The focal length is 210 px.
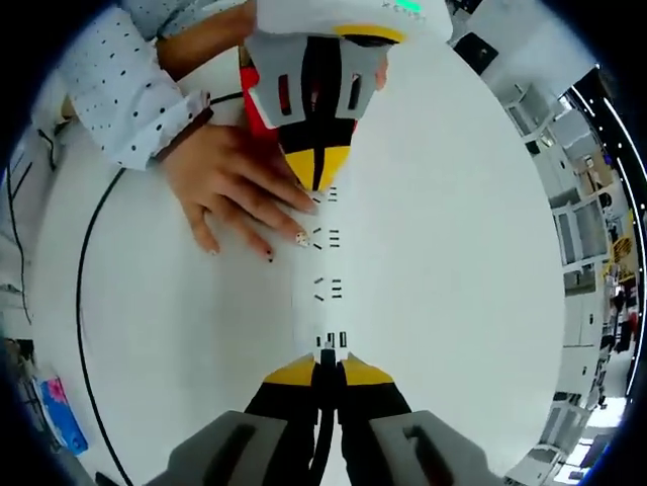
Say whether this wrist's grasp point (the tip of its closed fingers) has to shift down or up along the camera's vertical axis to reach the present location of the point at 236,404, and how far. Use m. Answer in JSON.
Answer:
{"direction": "down", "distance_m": 0.073}

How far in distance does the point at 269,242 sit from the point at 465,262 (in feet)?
0.674

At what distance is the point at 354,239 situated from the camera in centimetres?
18.4

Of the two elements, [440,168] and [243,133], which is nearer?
[243,133]

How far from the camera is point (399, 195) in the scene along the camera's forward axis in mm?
202

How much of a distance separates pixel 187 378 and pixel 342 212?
20.5cm

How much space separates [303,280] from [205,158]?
0.433 ft

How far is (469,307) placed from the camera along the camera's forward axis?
0.193 metres

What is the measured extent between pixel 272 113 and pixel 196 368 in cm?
19.8

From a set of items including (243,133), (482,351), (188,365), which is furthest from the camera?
(482,351)

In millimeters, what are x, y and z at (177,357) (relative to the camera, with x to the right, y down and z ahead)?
(-129, 90, 136)

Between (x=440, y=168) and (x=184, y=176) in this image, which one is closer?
(x=184, y=176)

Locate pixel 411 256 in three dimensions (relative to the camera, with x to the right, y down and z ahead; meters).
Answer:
(0.081, 0.002, 0.191)

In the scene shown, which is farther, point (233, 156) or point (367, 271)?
point (367, 271)

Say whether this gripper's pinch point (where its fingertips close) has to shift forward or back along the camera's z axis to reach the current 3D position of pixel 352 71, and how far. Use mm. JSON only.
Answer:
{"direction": "back", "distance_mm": 35}

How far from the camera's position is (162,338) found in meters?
0.137

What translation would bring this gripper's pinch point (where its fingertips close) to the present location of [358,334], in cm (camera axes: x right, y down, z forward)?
(1.5, 1.2, 4.0)

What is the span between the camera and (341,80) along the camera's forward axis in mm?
97

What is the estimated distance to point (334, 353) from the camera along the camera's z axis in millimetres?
118

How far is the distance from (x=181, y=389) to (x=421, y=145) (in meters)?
0.373

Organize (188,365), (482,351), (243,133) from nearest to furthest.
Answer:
(188,365)
(243,133)
(482,351)

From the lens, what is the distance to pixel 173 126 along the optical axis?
0.397ft

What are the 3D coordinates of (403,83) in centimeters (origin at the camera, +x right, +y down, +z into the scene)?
(13.3, -29.3, 26.2)

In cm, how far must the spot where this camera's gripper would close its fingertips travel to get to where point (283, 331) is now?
5.5

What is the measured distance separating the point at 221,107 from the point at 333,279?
0.241m

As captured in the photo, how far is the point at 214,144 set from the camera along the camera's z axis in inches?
5.69

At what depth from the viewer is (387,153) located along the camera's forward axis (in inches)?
8.36
